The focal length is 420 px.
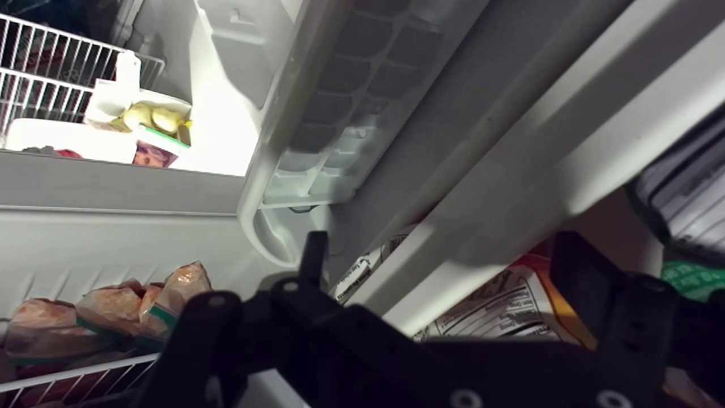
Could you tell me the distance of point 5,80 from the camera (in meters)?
0.703

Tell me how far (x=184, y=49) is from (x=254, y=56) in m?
0.369

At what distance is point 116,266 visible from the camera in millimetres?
522

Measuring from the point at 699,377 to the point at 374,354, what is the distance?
98mm

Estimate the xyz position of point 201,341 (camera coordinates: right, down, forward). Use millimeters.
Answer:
(-36, 30, 92)

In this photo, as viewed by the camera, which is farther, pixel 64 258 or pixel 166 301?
pixel 166 301

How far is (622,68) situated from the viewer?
118mm

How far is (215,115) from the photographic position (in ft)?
2.696

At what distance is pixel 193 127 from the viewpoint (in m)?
0.885

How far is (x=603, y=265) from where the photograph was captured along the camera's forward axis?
131 mm

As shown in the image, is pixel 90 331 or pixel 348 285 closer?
pixel 348 285

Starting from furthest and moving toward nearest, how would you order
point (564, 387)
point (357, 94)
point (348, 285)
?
point (357, 94), point (348, 285), point (564, 387)

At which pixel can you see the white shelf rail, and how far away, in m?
[510,204], 0.148 m

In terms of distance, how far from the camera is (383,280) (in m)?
0.230

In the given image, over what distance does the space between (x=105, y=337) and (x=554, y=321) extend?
0.592m

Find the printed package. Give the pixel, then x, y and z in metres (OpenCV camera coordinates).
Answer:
(507,303), at (0.064, 0.044, 0.186)

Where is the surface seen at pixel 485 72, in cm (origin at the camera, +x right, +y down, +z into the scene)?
(10.9, -12.0, 37.6)

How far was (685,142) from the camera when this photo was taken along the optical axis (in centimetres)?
11.3
